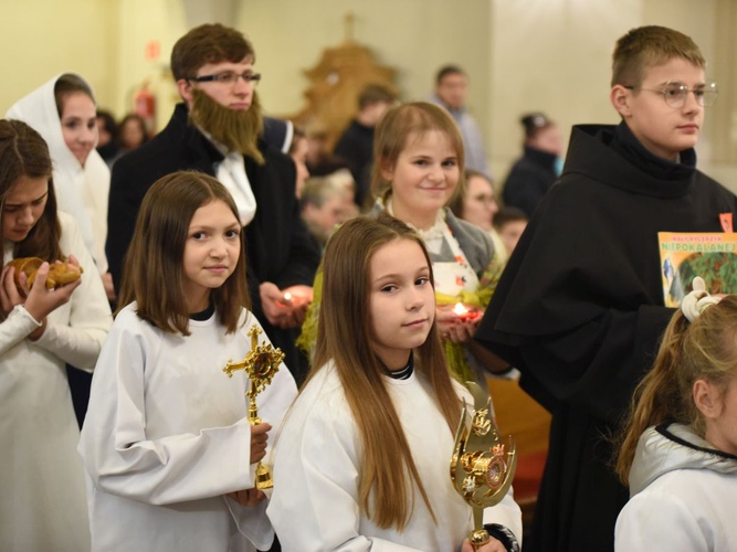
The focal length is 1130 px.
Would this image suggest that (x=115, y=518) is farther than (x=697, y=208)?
No

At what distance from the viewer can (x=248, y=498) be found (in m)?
3.32

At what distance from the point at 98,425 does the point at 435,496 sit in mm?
968

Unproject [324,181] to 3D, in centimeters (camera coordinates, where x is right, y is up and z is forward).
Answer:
(-30, 64, 764)

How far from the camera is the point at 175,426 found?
3.26 m

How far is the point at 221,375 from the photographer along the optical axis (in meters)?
3.33

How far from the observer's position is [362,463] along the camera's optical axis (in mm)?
2784

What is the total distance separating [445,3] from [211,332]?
11.1 meters

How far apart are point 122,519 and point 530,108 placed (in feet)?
30.5

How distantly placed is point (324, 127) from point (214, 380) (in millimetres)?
11141

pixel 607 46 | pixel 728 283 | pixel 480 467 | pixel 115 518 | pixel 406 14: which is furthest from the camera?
pixel 406 14

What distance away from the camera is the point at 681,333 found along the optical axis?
9.62 ft

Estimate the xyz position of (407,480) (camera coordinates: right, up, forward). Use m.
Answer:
(0.10, -0.51, 2.81)

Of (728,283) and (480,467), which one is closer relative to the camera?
(480,467)

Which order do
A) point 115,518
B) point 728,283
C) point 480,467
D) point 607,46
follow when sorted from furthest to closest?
1. point 607,46
2. point 728,283
3. point 115,518
4. point 480,467

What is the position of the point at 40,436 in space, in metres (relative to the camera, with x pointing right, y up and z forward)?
(-1.08, -0.53, 3.71)

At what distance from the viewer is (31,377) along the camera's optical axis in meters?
3.71

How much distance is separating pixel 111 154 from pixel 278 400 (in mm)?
6990

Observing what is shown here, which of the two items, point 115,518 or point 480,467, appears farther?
point 115,518

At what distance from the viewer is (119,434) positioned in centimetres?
311

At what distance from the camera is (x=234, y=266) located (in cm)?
339

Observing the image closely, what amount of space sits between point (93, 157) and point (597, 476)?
2979 mm

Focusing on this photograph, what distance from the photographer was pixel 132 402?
3.16 m
